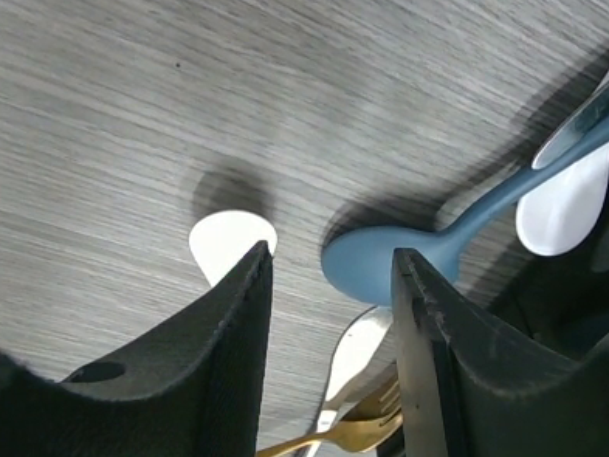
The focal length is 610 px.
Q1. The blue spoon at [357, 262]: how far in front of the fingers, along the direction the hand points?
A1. around 0.020 m

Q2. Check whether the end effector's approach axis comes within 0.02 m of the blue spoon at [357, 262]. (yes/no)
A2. no

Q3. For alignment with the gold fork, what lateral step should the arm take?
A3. right: 0.013 m

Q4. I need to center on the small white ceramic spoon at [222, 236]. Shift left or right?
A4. left

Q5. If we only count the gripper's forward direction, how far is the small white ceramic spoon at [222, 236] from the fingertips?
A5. around 0.018 m

